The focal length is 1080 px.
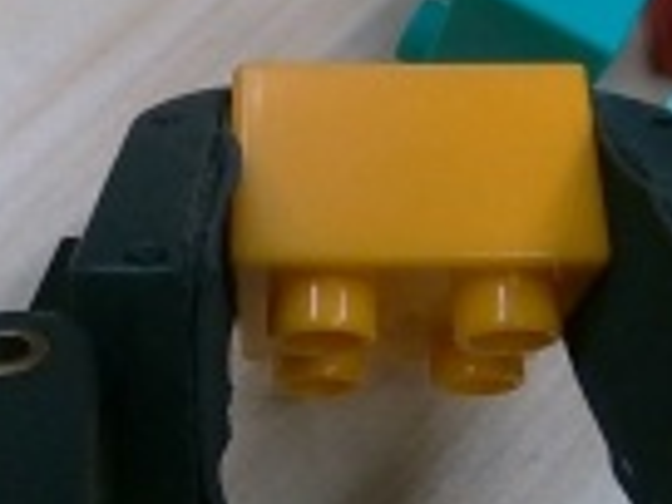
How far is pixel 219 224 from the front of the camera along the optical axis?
0.275 ft

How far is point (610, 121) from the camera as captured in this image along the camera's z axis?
95 mm

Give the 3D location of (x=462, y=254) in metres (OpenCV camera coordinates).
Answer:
(0.010, 0.000, 0.088)

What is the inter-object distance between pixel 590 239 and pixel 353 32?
2.68 inches

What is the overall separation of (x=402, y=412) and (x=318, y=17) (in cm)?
5.6

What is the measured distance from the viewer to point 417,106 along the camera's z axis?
0.094 meters

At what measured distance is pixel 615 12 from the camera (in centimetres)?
11.2

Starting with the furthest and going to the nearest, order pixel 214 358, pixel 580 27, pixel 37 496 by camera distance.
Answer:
pixel 580 27 → pixel 214 358 → pixel 37 496

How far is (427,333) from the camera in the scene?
0.322 ft

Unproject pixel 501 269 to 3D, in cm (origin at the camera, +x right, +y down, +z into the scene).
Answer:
(1.3, 0.1, 8.9)

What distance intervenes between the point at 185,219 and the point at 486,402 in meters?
0.061

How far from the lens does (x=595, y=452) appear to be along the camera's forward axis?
0.130 meters

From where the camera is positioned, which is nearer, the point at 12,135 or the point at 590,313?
the point at 590,313

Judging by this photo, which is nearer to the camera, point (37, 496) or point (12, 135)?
point (37, 496)

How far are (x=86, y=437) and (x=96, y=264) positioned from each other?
15 mm

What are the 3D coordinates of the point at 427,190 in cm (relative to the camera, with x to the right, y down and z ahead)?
(0.8, -0.5, 9.0)

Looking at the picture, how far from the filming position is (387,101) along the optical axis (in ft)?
0.308

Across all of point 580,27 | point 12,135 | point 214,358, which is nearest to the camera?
point 214,358

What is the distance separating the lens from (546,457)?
0.422 ft

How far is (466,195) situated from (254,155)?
0.018 metres

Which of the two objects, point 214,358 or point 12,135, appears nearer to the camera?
point 214,358

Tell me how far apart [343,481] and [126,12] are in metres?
0.068

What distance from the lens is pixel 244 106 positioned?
94 millimetres
